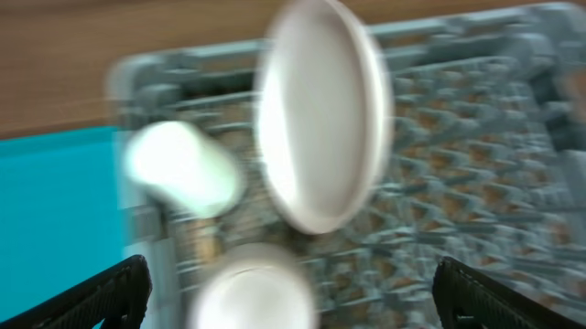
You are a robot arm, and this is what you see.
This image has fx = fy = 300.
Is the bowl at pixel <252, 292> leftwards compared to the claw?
Yes.

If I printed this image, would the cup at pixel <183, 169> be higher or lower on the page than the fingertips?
In the image, the cup at pixel <183, 169> appears higher than the fingertips.

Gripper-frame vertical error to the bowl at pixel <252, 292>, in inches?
It's 4.8 inches down.

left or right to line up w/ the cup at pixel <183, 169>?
That's left.

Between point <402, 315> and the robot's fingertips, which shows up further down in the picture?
Point <402, 315> is further down in the picture.

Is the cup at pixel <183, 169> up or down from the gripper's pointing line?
It's down.

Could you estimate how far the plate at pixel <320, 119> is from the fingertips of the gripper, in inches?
My estimate: 6.3 inches.

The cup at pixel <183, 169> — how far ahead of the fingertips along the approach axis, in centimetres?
That'd be 14.3 centimetres.

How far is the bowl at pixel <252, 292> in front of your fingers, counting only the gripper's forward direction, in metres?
About 0.100 metres along the axis.

